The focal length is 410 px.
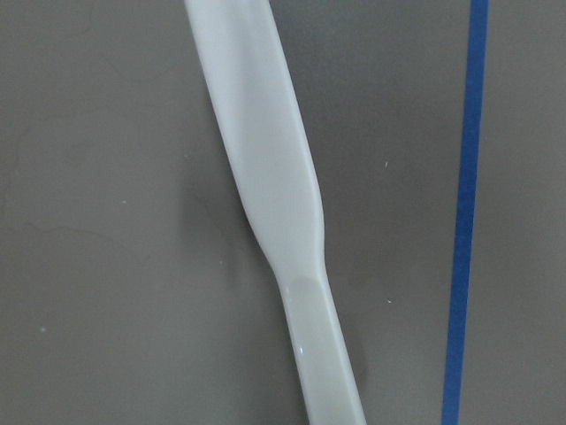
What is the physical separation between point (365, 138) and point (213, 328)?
14.9 centimetres

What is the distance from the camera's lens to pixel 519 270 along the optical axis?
241 mm

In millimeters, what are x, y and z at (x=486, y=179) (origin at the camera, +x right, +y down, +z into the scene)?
(118, -19, 238)

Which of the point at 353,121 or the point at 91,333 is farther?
the point at 91,333

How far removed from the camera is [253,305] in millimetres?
253

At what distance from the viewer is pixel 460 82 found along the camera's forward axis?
23.5 cm

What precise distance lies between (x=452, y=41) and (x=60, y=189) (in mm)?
251

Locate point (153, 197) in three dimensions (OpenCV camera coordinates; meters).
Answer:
(-0.081, -0.009, 0.252)

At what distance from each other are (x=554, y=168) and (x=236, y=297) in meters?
0.202

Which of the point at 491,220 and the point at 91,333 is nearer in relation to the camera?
the point at 491,220

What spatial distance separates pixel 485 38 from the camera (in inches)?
9.16

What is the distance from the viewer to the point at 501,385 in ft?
0.810

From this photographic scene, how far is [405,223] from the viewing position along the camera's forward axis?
0.243m

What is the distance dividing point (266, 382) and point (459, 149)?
18.3cm

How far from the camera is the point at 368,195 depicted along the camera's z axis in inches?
9.58

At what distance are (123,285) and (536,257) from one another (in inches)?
9.88

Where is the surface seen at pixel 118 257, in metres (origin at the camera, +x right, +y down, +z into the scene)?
(-0.104, 0.029, 0.257)

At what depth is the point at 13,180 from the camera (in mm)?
257

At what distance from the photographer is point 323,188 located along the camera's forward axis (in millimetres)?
245

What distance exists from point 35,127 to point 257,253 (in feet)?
0.521
